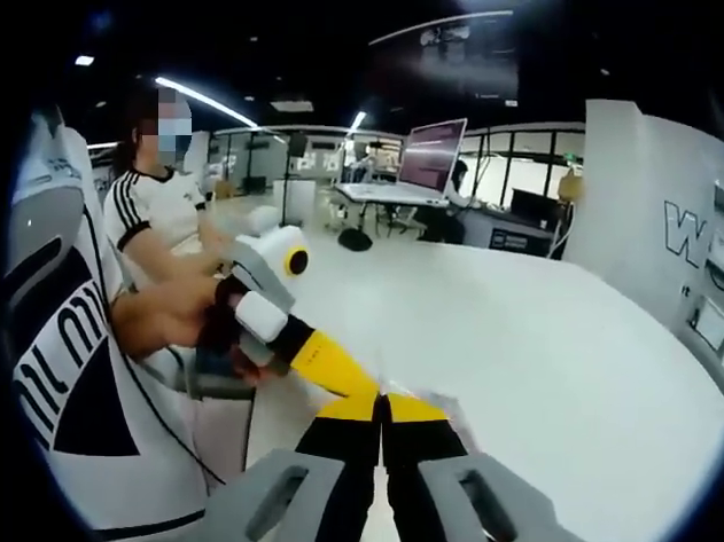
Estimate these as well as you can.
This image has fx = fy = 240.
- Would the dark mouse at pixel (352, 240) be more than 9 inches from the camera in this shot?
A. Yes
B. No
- A.
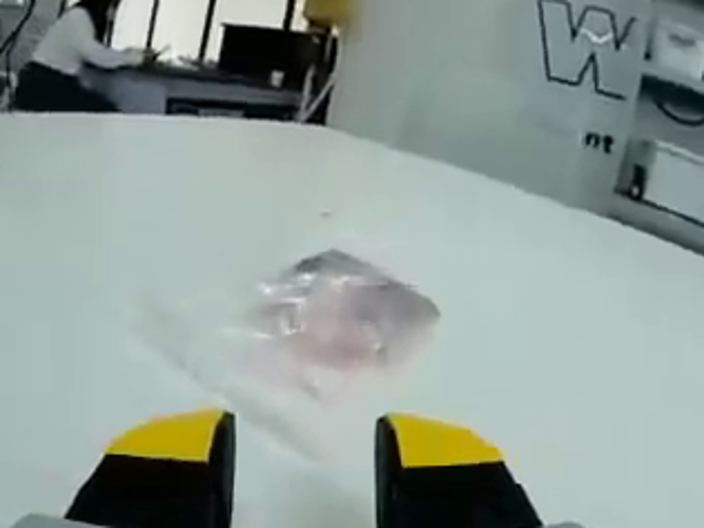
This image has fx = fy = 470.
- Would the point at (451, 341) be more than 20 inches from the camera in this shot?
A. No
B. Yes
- A.
